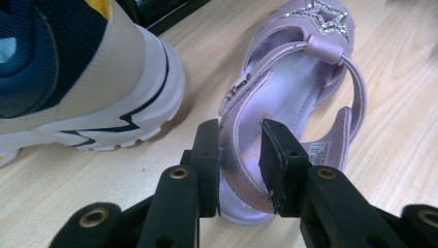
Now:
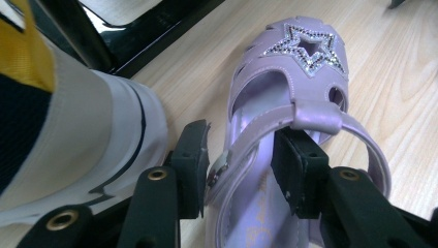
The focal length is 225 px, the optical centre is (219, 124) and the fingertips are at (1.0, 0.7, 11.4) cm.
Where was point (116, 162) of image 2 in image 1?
[143, 95]
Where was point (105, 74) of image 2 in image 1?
[140, 26]
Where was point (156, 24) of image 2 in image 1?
out of view
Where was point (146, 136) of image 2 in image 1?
[168, 79]
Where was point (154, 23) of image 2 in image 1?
out of view
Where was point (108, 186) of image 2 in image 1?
[135, 115]
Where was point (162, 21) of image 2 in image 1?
out of view
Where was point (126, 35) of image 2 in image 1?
[154, 1]
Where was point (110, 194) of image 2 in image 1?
[135, 124]
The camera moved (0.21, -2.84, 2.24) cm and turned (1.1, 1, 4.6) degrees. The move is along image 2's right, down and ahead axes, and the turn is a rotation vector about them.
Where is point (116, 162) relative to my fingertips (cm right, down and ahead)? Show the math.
Same point in image 1: (143, 95)
Lens distortion: small
Without the rotation = (143, 95) rotated by (-1.1, -1, -4.6) degrees = (137, 106)
Shift in y = 106 - 162 = -56 px
Pixels from centre = 106 - 124 = -18 px
Depth = (focal length * move down - pixels from centre * move ahead) / shift = (225 * (-2.84) - (-18) * 2.24) / (-56) = (-639 - (-40.32)) / (-56) = -598.68 / (-56) = 10.7 cm
Right of the camera = (x - centre x) * depth / focal length = (116 - 219) * 10.7 / 225 = -4.9 cm
Down from the camera = (y - centre y) * depth / focal length = (162 - 124) * 10.7 / 225 = 1.8 cm
From the fingertips = (right, down, depth) - fingertips = (-4.9, 1.8, 10.7) - (1.0, 0.7, 11.4) = (-5.9, 1.1, -0.7) cm
If I closed now, would that point be between the fingertips? no
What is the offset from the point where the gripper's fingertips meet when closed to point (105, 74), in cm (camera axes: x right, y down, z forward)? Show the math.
Same point in image 1: (140, 26)
Lens distortion: small
Without the rotation = (140, 26) rotated by (-1.1, -1, -4.6) degrees = (129, 37)
Shift in y = 37 - 74 = -37 px
Pixels from centre = 37 - 124 = -87 px
Depth = (focal length * move down - pixels from centre * move ahead) / shift = (225 * (-2.84) - (-87) * 2.24) / (-37) = (-639 - (-194.88)) / (-37) = -444.12 / (-37) = 12.0 cm
Right of the camera = (x - centre x) * depth / focal length = (105 - 219) * 12.0 / 225 = -6.1 cm
Down from the camera = (y - centre y) * depth / focal length = (74 - 124) * 12.0 / 225 = -2.7 cm
From the fingertips = (right, down, depth) - fingertips = (-6.1, -2.7, 12.0) - (1.0, 0.7, 11.4) = (-7.1, -3.4, 0.6) cm
If I closed now, would that point be between the fingertips? no
